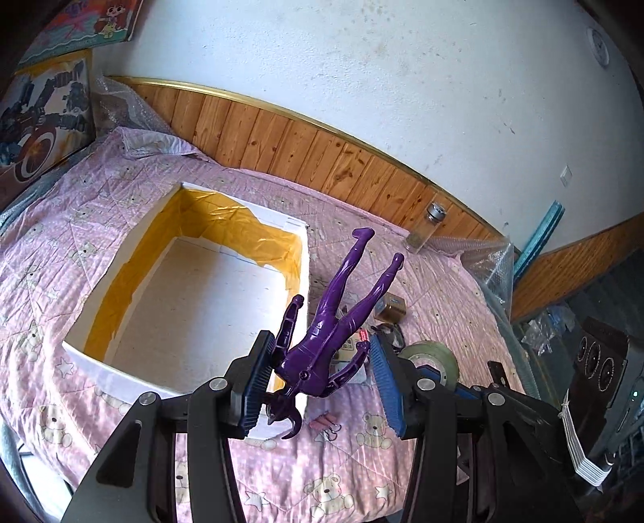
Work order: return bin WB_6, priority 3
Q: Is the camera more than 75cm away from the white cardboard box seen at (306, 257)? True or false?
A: false
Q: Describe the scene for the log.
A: A black gripper with blue pads is over a bed with a pink quilted cover printed with teddy bears, with a glossy purple figurine upside down between its jaws. An open white box with yellow-orange tape inside sits to the left, and a roll of green tape and a small jar are to the right. Behind the bed are wood paneling and a pale wall.
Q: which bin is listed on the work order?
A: WB_6
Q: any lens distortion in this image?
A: Yes, strong fisheye-style curvature
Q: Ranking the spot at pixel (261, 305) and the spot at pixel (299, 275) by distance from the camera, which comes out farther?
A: spot at pixel (261, 305)
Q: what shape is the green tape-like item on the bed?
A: Round, like a ring
